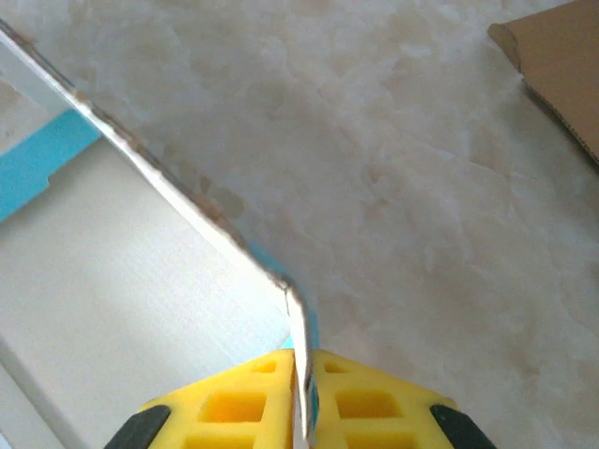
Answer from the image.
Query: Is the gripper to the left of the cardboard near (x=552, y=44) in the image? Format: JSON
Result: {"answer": true}
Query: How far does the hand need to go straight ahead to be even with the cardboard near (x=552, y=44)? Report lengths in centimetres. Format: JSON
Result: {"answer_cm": 26.9}
